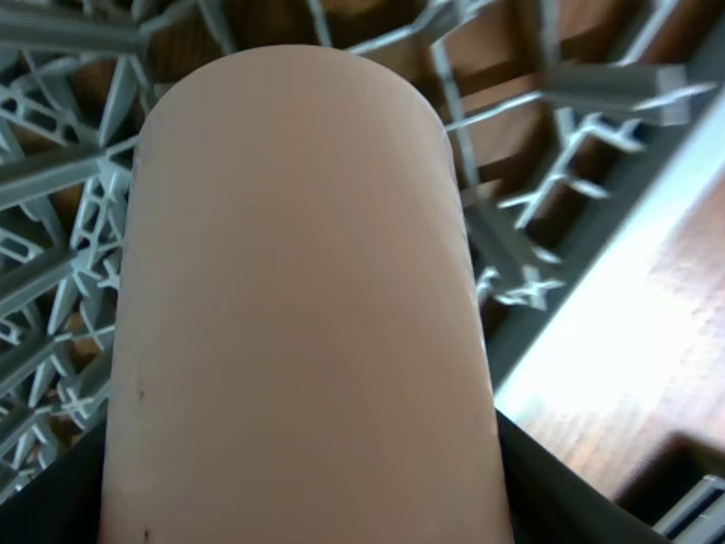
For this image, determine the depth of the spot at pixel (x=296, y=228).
3 in
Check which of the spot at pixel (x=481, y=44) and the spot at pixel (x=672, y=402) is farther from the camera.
the spot at pixel (x=672, y=402)
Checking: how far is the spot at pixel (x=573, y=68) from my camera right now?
7 in
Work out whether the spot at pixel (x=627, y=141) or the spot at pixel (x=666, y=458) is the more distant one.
the spot at pixel (x=666, y=458)
